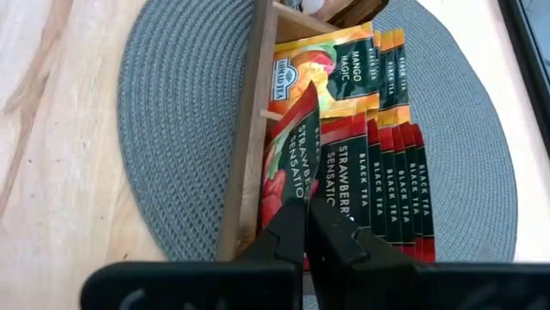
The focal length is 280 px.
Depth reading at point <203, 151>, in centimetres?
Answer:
Around 17.9 centimeters.
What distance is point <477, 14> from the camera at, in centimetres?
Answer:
Around 37.4 centimeters.
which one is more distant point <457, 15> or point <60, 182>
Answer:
Point <457, 15>.
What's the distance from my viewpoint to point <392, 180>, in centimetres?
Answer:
Around 13.0 centimeters.
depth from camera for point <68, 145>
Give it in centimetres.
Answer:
Around 15.2 centimeters.
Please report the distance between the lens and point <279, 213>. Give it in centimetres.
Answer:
Around 8.8 centimeters.
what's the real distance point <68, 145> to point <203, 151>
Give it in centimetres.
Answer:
Around 7.2 centimeters.
